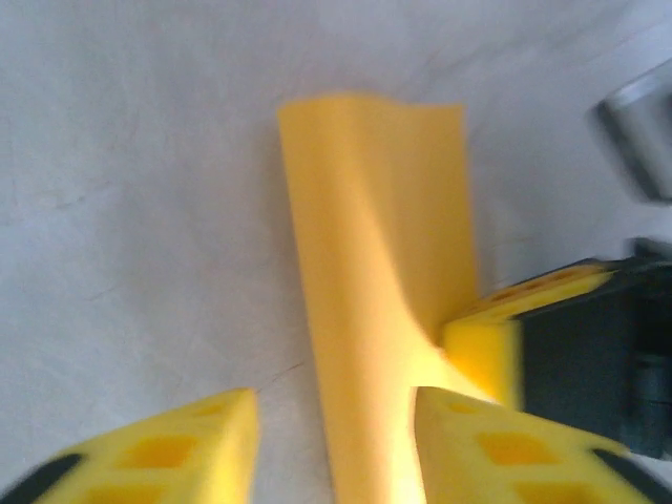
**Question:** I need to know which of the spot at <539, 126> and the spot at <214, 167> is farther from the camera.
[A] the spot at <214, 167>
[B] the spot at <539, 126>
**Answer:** B

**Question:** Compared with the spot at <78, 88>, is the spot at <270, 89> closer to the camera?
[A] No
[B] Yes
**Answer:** A

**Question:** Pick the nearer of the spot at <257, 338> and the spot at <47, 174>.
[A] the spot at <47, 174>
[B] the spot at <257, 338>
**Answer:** A

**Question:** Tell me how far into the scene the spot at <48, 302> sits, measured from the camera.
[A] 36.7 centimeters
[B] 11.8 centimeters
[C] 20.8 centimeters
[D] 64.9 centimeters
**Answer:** B

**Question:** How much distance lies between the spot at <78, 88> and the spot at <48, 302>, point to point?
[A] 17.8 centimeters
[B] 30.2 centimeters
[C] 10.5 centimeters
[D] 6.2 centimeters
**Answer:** D

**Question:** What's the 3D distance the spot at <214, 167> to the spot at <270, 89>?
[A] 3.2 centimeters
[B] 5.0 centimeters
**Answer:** A

